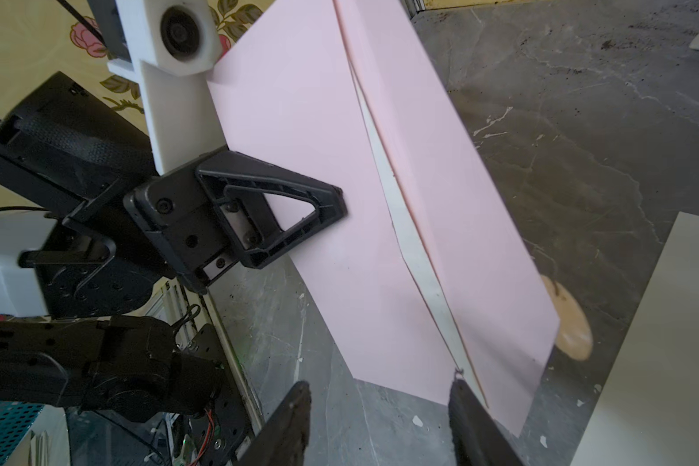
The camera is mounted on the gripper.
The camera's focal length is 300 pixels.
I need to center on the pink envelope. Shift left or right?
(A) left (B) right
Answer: (A) left
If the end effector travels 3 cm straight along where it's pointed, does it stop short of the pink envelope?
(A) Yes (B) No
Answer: (A) Yes
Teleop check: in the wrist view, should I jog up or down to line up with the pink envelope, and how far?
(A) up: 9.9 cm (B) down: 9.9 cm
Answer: (A) up: 9.9 cm
